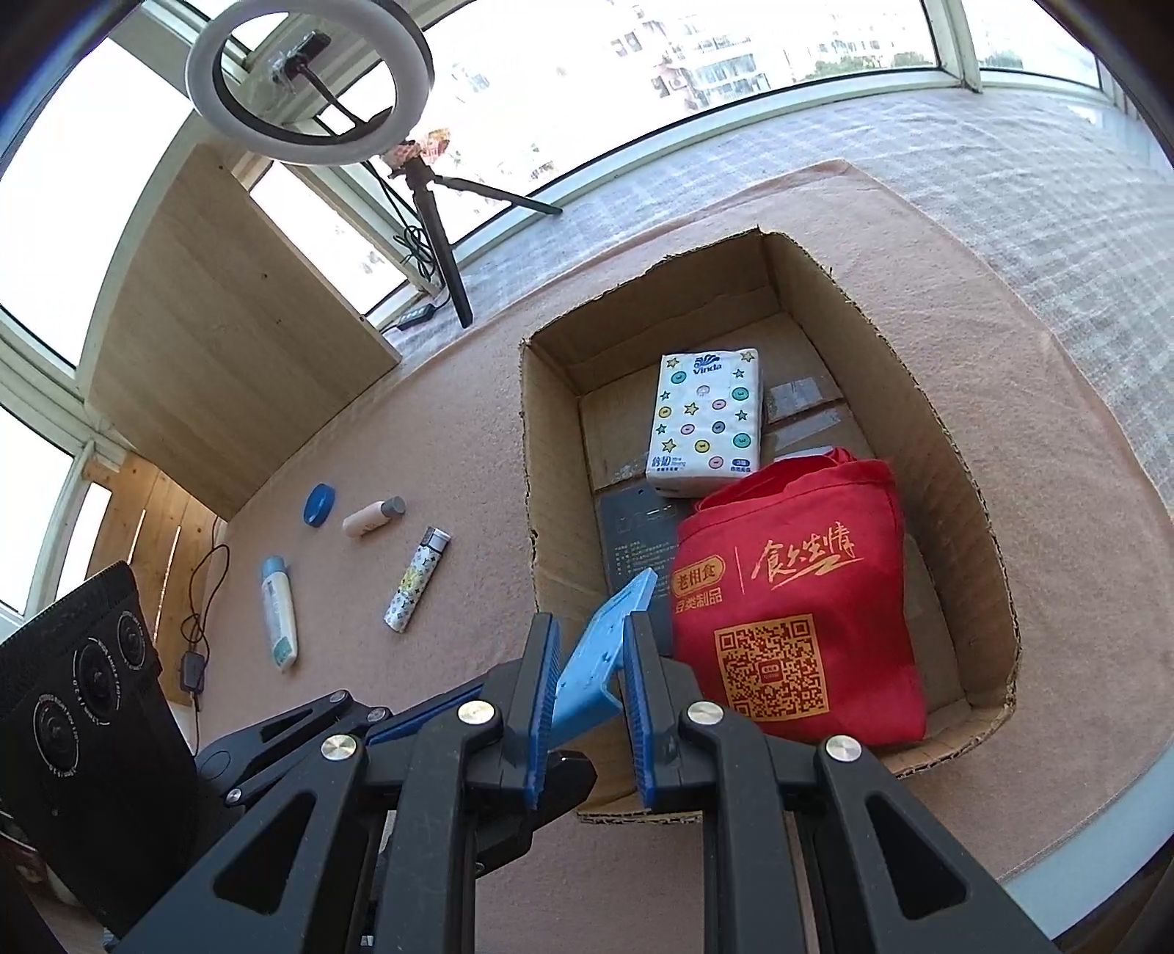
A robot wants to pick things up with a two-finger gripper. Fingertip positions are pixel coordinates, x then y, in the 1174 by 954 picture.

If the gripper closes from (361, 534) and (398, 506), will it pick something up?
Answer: No

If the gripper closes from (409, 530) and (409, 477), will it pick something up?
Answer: No

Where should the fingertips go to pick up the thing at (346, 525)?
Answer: [[372, 551], [382, 493]]

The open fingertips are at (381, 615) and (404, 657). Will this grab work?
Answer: No

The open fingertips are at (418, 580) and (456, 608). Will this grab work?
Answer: No

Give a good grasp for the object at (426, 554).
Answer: [[396, 635], [444, 526]]

